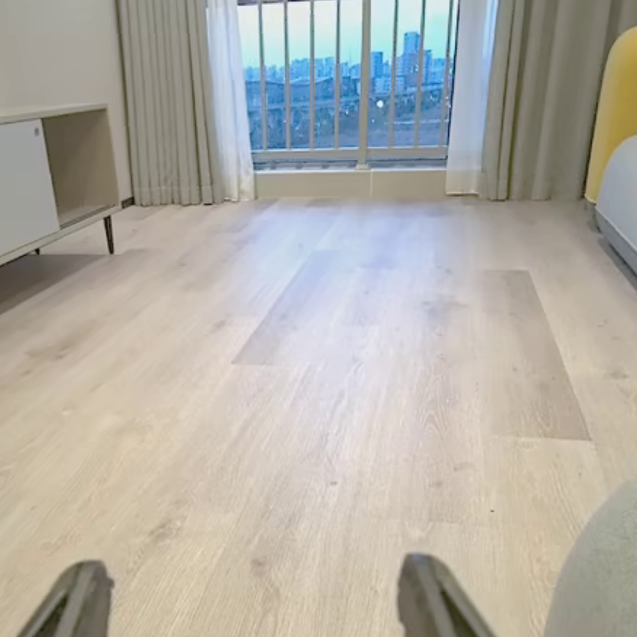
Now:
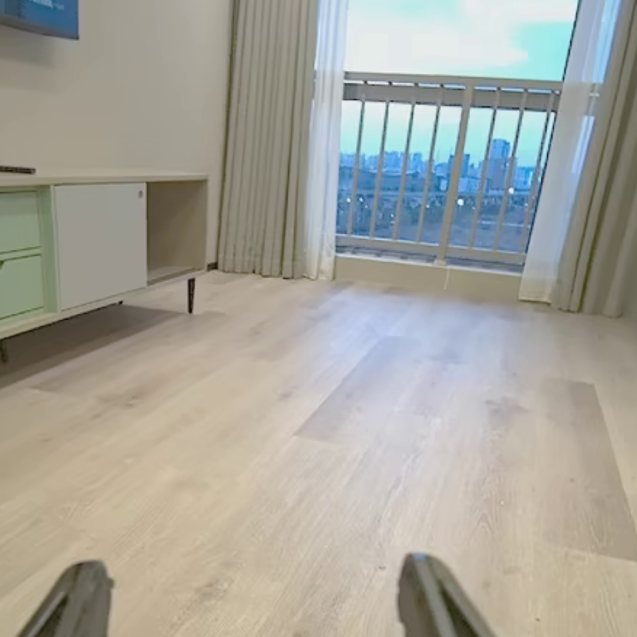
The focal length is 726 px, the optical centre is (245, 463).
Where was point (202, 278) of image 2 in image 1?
[119, 215]
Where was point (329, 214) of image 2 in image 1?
[241, 130]
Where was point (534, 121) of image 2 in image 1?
[439, 5]
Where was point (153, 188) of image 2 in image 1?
[49, 124]
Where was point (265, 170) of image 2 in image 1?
[171, 93]
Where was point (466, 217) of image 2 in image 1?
[384, 118]
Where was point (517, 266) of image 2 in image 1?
[440, 161]
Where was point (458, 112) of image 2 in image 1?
[360, 4]
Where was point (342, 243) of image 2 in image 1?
[259, 159]
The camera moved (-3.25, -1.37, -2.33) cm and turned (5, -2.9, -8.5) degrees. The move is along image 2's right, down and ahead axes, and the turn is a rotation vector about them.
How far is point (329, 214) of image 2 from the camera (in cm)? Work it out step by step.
In image 1: (241, 130)
Lens distortion: small
Without the rotation = (241, 130) rotated by (-5, 2.9, 8.5) degrees = (320, 209)
Shift in x = 320 − 329 = -9 px, too small to triangulate
Depth ≈ 380.3 cm
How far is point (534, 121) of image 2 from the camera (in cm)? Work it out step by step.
In image 1: (439, 5)
Lens distortion: small
Without the rotation = (439, 5) rotated by (-5, 2.9, 8.5) degrees = (528, 117)
Shift in x = 528 − 534 = -6 px, too small to triangulate
Depth ≈ 356.6 cm
